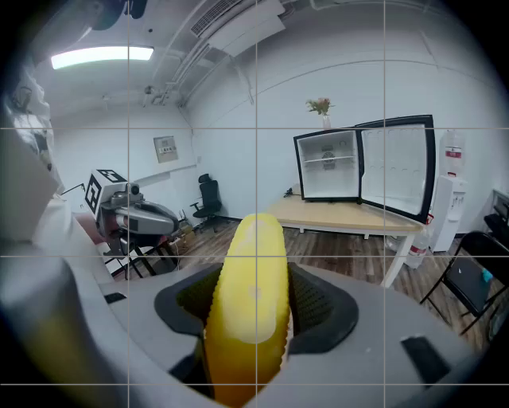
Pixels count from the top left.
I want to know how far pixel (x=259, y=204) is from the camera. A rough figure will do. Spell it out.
two hundred eleven centimetres

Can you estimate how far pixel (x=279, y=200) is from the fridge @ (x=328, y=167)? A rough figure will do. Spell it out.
fifty centimetres

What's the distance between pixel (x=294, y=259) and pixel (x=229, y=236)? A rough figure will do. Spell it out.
one hundred twenty-six centimetres

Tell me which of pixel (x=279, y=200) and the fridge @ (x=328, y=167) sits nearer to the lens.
the fridge @ (x=328, y=167)

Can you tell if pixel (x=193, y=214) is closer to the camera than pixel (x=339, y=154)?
no

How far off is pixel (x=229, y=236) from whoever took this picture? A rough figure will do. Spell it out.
two hundred thirteen centimetres

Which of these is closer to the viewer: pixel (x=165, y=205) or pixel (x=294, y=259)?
pixel (x=294, y=259)

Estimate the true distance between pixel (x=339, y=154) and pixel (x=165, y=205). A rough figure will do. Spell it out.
two hundred ninety-two centimetres

